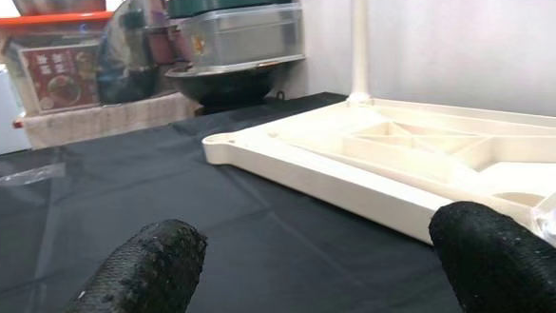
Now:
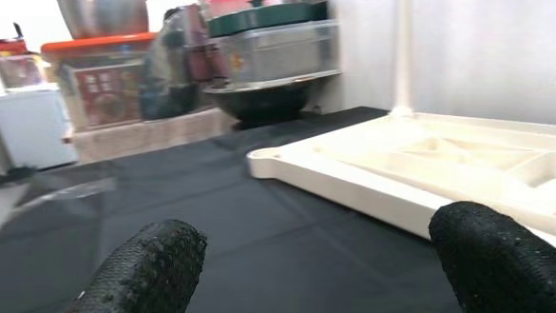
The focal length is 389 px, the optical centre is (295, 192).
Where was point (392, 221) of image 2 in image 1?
[343, 205]
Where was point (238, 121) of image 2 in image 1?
[200, 106]
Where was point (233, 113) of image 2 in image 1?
[196, 98]
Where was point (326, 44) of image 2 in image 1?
[290, 28]
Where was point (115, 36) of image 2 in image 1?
[68, 14]
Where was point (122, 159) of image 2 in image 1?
[76, 144]
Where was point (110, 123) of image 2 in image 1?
[65, 107]
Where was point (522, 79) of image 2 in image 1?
[474, 67]
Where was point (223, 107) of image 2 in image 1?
[186, 91]
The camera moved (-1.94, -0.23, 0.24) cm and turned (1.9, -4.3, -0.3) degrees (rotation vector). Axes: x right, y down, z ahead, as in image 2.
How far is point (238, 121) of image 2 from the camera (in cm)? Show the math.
Match in image 1: (200, 106)
Lens distortion: small
With the camera's turn undone = (200, 106) rotated by (-1.9, 4.3, 0.3) degrees = (231, 120)
Parallax in x = 231 - 238 = -7 px, too small to triangulate
Depth ≈ 119.7 cm
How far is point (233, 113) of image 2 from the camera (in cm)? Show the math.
Match in image 1: (196, 98)
Lens distortion: small
With the camera's turn undone = (196, 98) rotated by (-1.9, 4.3, 0.3) degrees = (228, 113)
Parallax in x = 228 - 233 = -5 px, too small to triangulate
Depth ≈ 114.6 cm
